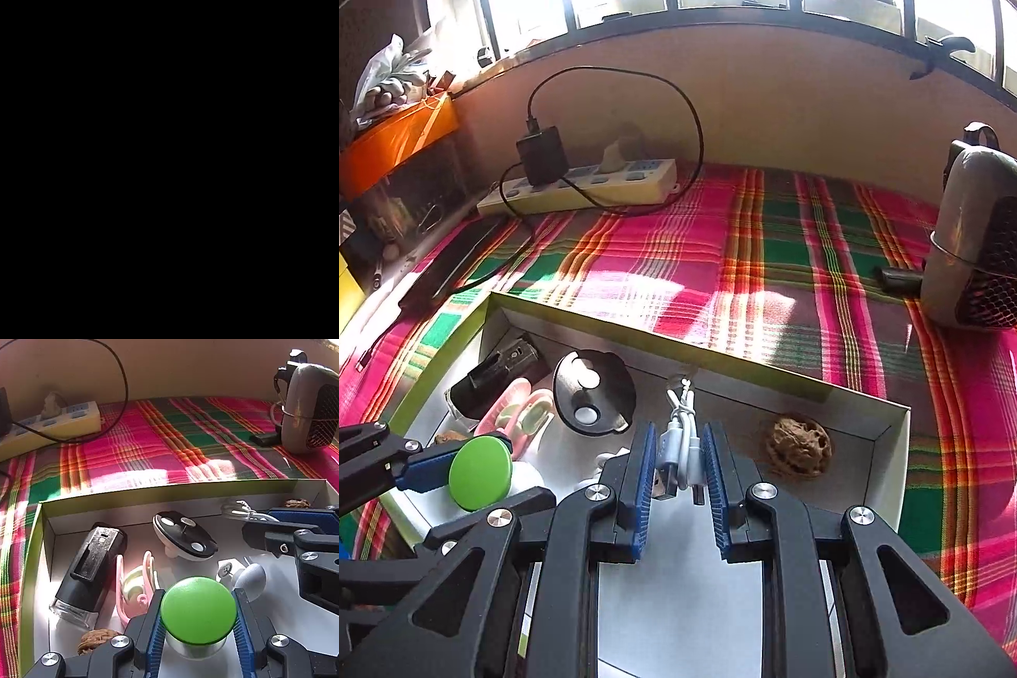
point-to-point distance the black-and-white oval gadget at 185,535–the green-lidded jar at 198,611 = 2.5 inches
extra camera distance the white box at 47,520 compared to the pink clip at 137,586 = 1.0 inches
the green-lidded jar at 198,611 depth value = 3.7 inches
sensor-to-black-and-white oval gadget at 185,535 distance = 5.9 inches
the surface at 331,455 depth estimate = 12.5 inches
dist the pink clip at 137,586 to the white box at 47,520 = 3.3 inches
